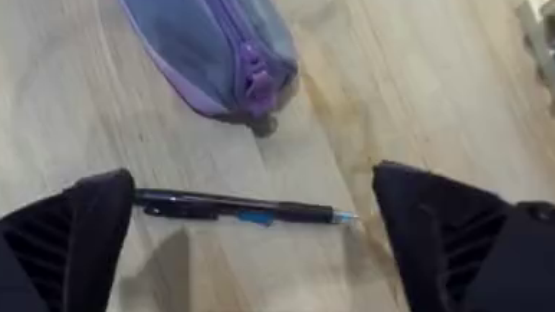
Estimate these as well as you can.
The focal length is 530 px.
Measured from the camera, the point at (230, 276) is 33.1 centimeters away.
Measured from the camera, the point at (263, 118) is 35.3 centimeters away.
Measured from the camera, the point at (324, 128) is 35.6 centimeters away.
